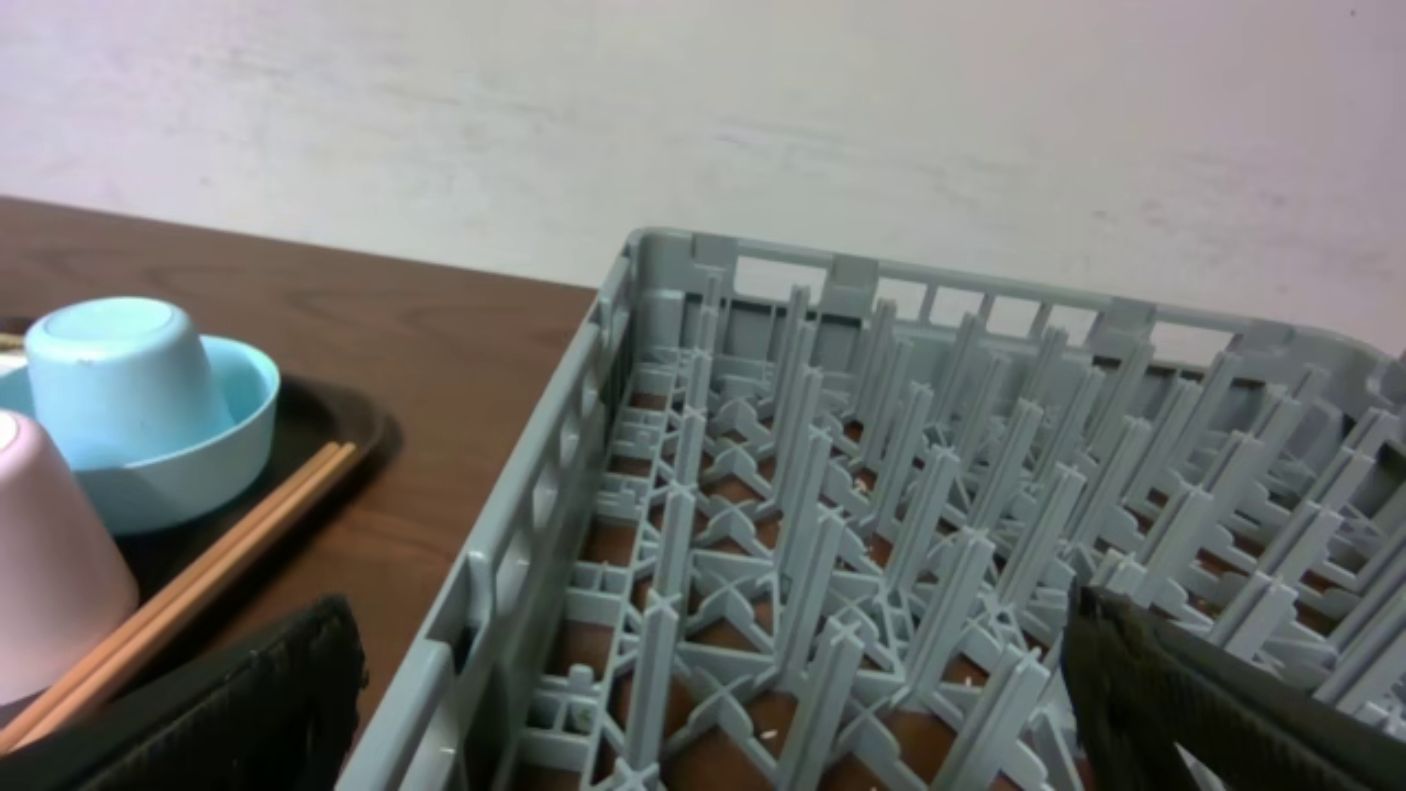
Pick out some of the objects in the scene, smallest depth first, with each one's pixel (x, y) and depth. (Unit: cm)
1. pink cup: [64, 581], 24.7 cm
2. wooden chopstick: [163, 616], 27.1 cm
3. light blue cup: [124, 381], 28.6 cm
4. light blue bowl: [157, 493], 29.8 cm
5. gray plastic dish rack: [772, 515], 36.5 cm

